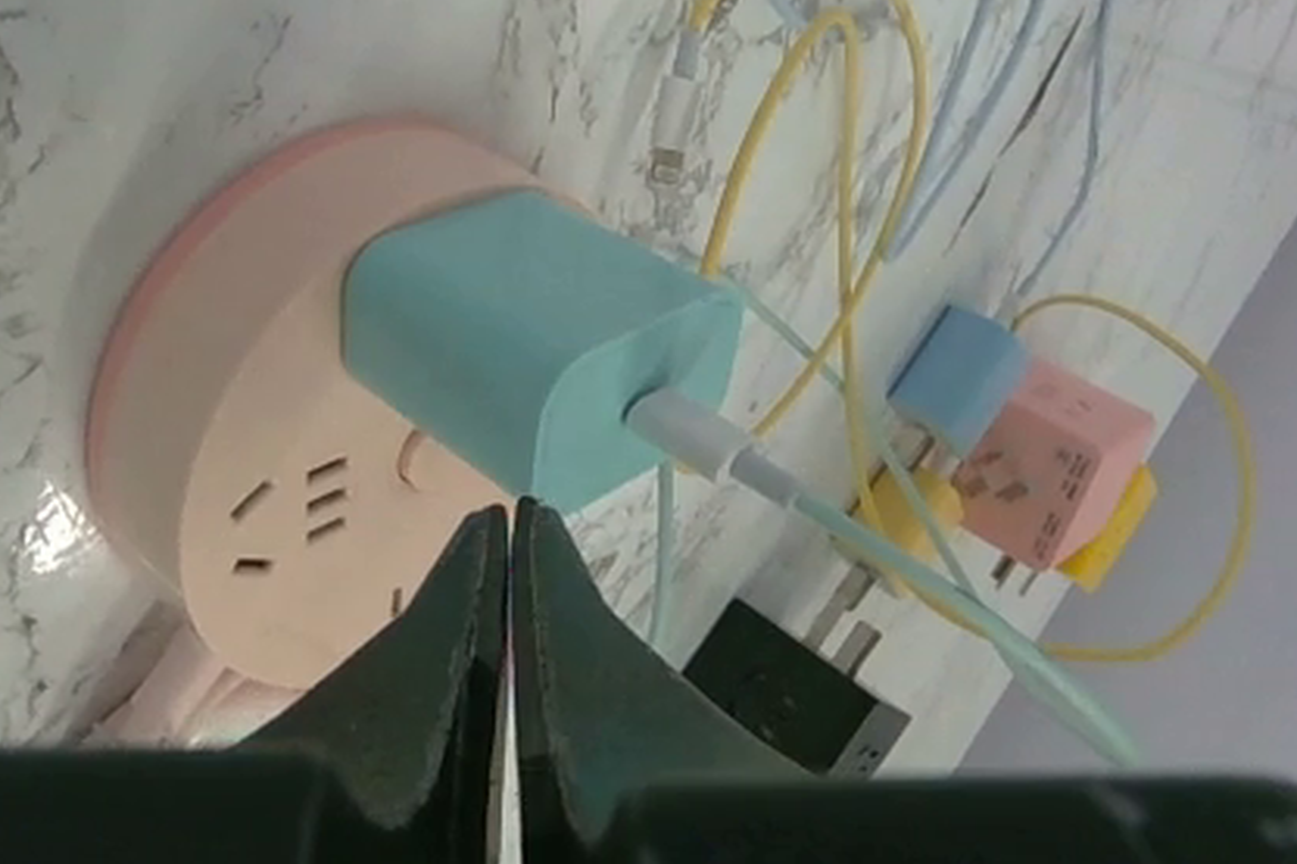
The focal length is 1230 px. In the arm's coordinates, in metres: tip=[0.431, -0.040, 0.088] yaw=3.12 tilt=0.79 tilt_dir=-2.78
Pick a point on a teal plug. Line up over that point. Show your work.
Teal plug: pixel (506, 319)
Spot straight below the gripper: (275, 360)
Offset right in the image ≈ 0.018 m
Offset up in the image ≈ 0.013 m
Image right, in the arm's axes = (cos(yaw), sin(yaw)) = (cos(3.12), sin(3.12)) = (-1.000, 0.022)
Image up, in the arm's axes = (-sin(yaw), cos(yaw)) = (-0.022, -1.000)
Move = offset right × image right + offset up × image up = 0.018 × (-1.000, 0.022) + 0.013 × (-0.022, -1.000) = (-0.018, -0.013) m
Goal = tip + move = (0.431, -0.040) + (-0.018, -0.013) = (0.413, -0.053) m
Length of the move = √((-0.018)² + (-0.013)²) = 0.022 m
Lined up already (within 0.02 m)? 0.022 ≥ 0.02, so no
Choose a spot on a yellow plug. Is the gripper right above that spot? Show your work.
Yellow plug: pixel (899, 509)
Spot straight below the gripper: (275, 360)
Offset right in the image ≈ 0.262 m
Offset up in the image ≈ -0.204 m
Image right, in the arm's axes = (cos(yaw), sin(yaw)) = (cos(3.12), sin(3.12)) = (-1.000, 0.022)
Image up, in the arm's axes = (-sin(yaw), cos(yaw)) = (-0.022, -1.000)
Move = offset right × image right + offset up × image up = 0.262 × (-1.000, 0.022) + (-0.204) × (-0.022, -1.000) = (-0.258, 0.210) m
Goal = tip + move = (0.431, -0.040) + (-0.258, 0.210) = (0.173, 0.170) m
Length of the move = √((-0.258)² + 0.210²) = 0.333 m
Lined up (within 0.02 m)? 0.333 ≥ 0.02, so no
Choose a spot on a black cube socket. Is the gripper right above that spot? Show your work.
Black cube socket: pixel (762, 678)
Spot straight below the gripper: (275, 360)
Offset right in the image ≈ 0.174 m
Offset up in the image ≈ -0.221 m
Image right, in the arm's axes = (cos(yaw), sin(yaw)) = (cos(3.12), sin(3.12)) = (-1.000, 0.022)
Image up, in the arm's axes = (-sin(yaw), cos(yaw)) = (-0.022, -1.000)
Move = offset right × image right + offset up × image up = 0.174 × (-1.000, 0.022) + (-0.221) × (-0.022, -1.000) = (-0.169, 0.225) m
Goal = tip + move = (0.431, -0.040) + (-0.169, 0.225) = (0.262, 0.185) m
Length of the move = √((-0.169)² + 0.225²) = 0.281 m
Lined up (within 0.02 m)? 0.281 ≥ 0.02, so no
